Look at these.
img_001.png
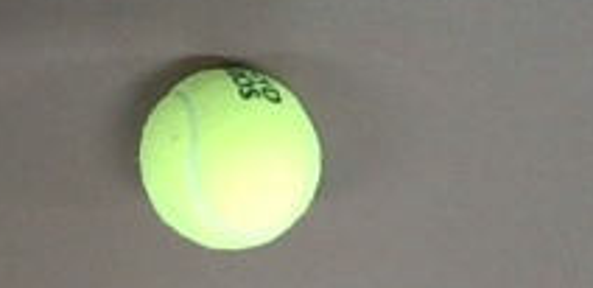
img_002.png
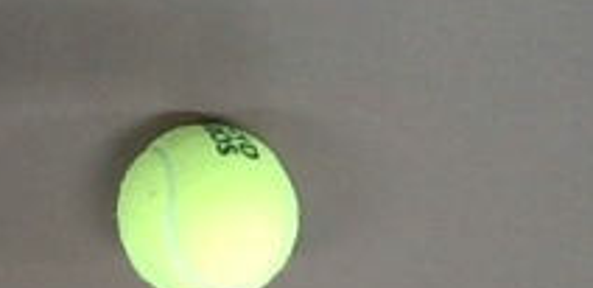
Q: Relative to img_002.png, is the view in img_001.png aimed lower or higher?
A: lower
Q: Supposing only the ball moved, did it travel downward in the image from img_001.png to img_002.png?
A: yes
